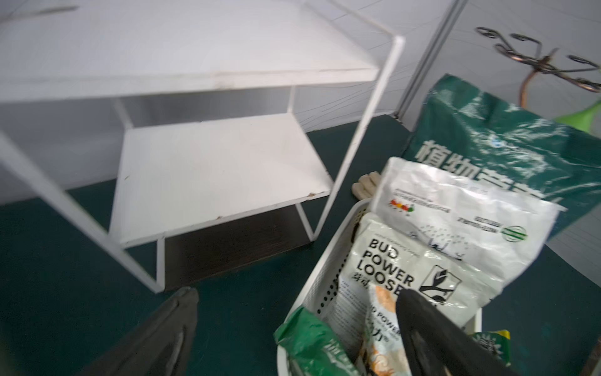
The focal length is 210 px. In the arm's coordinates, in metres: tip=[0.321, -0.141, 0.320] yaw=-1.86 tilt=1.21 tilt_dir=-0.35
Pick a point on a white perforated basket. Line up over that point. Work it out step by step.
White perforated basket: at (324, 289)
Going straight down, the gripper lands at: (269, 360)
Gap right in the image ≈ 0.095 m
Gap up in the image ≈ 0.099 m
Image right, in the arm's axes = (cos(yaw), sin(yaw)) = (cos(-1.86), sin(-1.86)) = (-0.285, -0.958)
Image up, in the arm's axes = (-sin(yaw), cos(yaw)) = (0.958, -0.285)
Move = gap right × image right + gap up × image up = 0.095 × (-0.285, -0.958) + 0.099 × (0.958, -0.285) = (0.068, -0.119) m
Goal = tip + move = (0.321, -0.141) + (0.068, -0.119) = (0.389, -0.260) m
Length of the move = √(0.068² + (-0.119)²) = 0.137 m
Lined up to begin with (within 0.02 m)? 0.137 ≥ 0.02, so no
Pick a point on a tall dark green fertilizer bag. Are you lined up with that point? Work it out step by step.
Tall dark green fertilizer bag: at (479, 137)
Going straight down, the gripper lands at: (269, 360)
Gap right in the image ≈ 0.221 m
Gap up in the image ≈ 0.175 m
Image right, in the arm's axes = (cos(yaw), sin(yaw)) = (cos(-1.86), sin(-1.86)) = (-0.285, -0.958)
Image up, in the arm's axes = (-sin(yaw), cos(yaw)) = (0.958, -0.285)
Move = gap right × image right + gap up × image up = 0.221 × (-0.285, -0.958) + 0.175 × (0.958, -0.285) = (0.105, -0.262) m
Goal = tip + move = (0.321, -0.141) + (0.105, -0.262) = (0.426, -0.403) m
Length of the move = √(0.105² + (-0.262)²) = 0.282 m
Lined up (within 0.02 m)? 0.282 ≥ 0.02, so no
